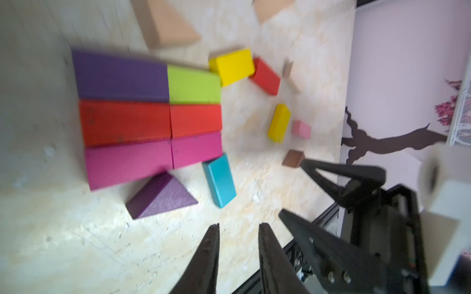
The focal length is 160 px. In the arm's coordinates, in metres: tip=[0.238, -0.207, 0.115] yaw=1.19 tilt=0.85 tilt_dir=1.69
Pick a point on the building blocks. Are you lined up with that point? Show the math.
Building blocks: pixel (152, 114)
Spot straight below the gripper: (178, 195)
Gap right in the picture ≈ -0.014 m
Gap up in the picture ≈ 0.068 m
Picture right, in the arm's axes = (cos(yaw), sin(yaw)) = (cos(1.19), sin(1.19)) = (0.372, 0.928)
Picture up, in the arm's axes = (-sin(yaw), cos(yaw)) = (-0.928, 0.372)
Move = gap right × picture right + gap up × picture up = -0.014 × (0.372, 0.928) + 0.068 × (-0.928, 0.372) = (-0.068, 0.012) m
Target = tip + move = (0.238, -0.207) + (-0.068, 0.012) = (0.170, -0.195) m
Distance to move = √((-0.068)² + 0.012²) = 0.069 m
Lined up (within 0.02 m)? 0.069 ≥ 0.02, so no
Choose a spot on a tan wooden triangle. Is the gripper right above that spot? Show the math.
Tan wooden triangle: pixel (167, 25)
Spot straight below the gripper: (178, 195)
Gap right in the picture ≈ -0.006 m
Gap up in the picture ≈ 0.131 m
Picture right, in the arm's axes = (cos(yaw), sin(yaw)) = (cos(1.19), sin(1.19)) = (0.372, 0.928)
Picture up, in the arm's axes = (-sin(yaw), cos(yaw)) = (-0.928, 0.372)
Move = gap right × picture right + gap up × picture up = -0.006 × (0.372, 0.928) + 0.131 × (-0.928, 0.372) = (-0.124, 0.043) m
Target = tip + move = (0.238, -0.207) + (-0.124, 0.043) = (0.114, -0.164) m
Distance to move = √((-0.124)² + 0.043²) = 0.131 m
Lined up (within 0.02 m)? 0.131 ≥ 0.02, so no
